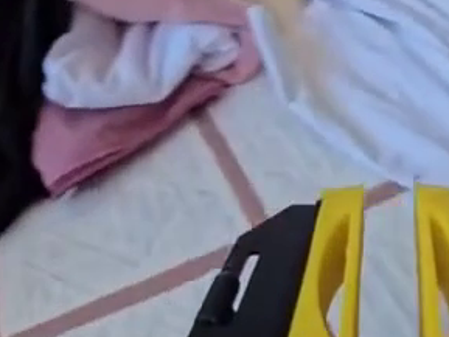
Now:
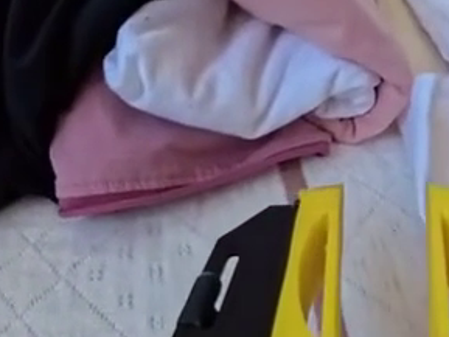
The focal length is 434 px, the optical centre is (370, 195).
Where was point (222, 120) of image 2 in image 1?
[131, 94]
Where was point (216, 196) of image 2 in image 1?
[154, 148]
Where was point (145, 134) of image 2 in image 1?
[87, 123]
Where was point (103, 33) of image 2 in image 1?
[36, 71]
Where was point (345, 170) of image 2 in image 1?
[237, 100]
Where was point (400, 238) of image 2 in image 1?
[286, 128]
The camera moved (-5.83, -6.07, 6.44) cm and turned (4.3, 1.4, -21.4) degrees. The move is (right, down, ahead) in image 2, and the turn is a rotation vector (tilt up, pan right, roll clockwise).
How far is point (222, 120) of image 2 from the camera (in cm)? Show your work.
Match in image 1: (131, 94)
Lens distortion: too large to triangulate
Depth: about 16.8 cm
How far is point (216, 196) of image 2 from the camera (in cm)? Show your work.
Match in image 1: (154, 148)
Lens distortion: too large to triangulate
Depth: about 19.2 cm
